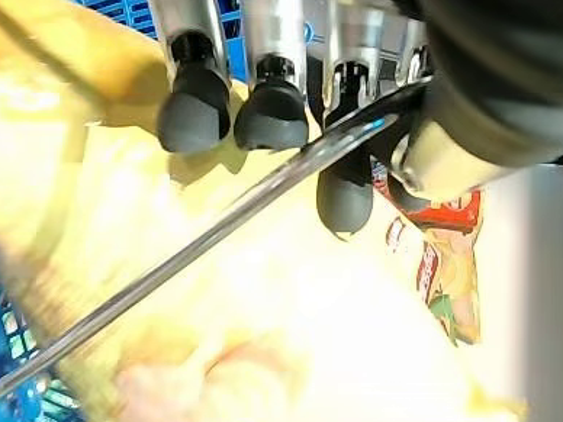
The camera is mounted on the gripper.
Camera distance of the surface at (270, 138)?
122 millimeters
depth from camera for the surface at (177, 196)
161 millimeters
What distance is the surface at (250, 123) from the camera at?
122 millimeters
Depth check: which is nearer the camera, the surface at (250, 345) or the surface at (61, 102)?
the surface at (61, 102)
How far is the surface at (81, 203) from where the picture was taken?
159 millimeters
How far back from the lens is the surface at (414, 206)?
125 millimeters
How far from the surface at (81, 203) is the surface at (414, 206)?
112 millimeters
